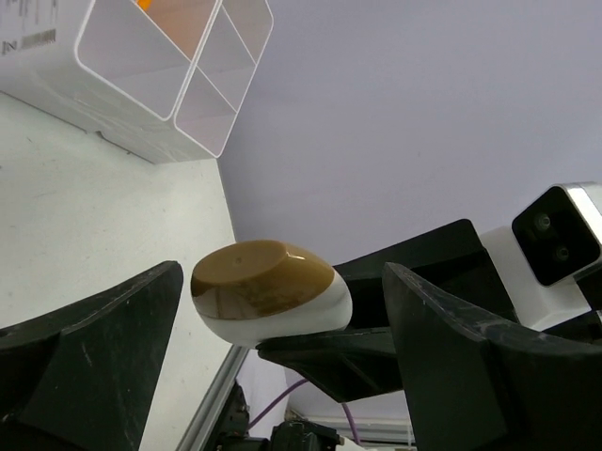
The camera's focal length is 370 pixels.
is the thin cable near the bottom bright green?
No, it's purple.

how far left-right is the white compartment tray at pixel (150, 85) relative to the hand
Use mm. Answer in a sentence.
With respect to the gripper tips, the lateral displacement of the white compartment tray at pixel (150, 85) is 110 millimeters left.

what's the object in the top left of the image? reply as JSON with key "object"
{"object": "white compartment tray"}

What distance lies between the point at pixel (268, 291) and the tips of the gripper? Use mm. Answer in a sentence.
The gap between the jaw tips and the point at pixel (268, 291) is about 20 millimeters.

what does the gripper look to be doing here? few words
Picking up or placing a brown-and-white rounded item

